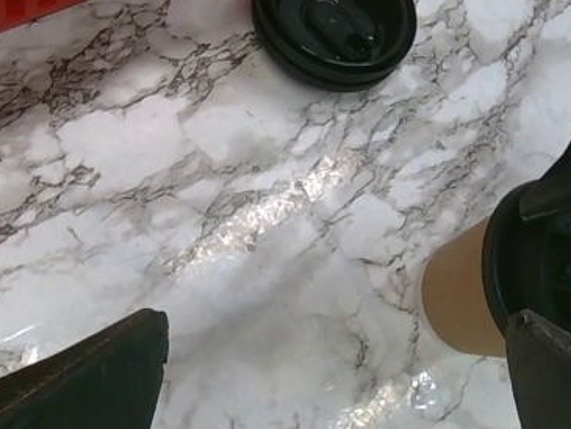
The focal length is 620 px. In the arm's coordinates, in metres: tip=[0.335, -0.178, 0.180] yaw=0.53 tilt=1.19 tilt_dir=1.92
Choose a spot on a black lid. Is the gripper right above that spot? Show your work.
Black lid: at (333, 10)
Spot straight below the gripper: (209, 374)
Error right in the image ≈ 0.052 m
Error up in the image ≈ 0.202 m
Image right, in the arm's axes = (cos(yaw), sin(yaw)) = (cos(0.53), sin(0.53)) = (0.863, 0.506)
Image up, in the arm's axes = (-sin(yaw), cos(yaw)) = (-0.506, 0.863)
Move = error right × image right + error up × image up = 0.052 × (0.863, 0.506) + 0.202 × (-0.506, 0.863) = (-0.057, 0.201) m
Target = tip + move = (0.335, -0.178) + (-0.057, 0.201) = (0.278, 0.023) m
Distance to move = √((-0.057)² + 0.201²) = 0.209 m
Lined up (within 0.02 m)? 0.209 ≥ 0.02, so no
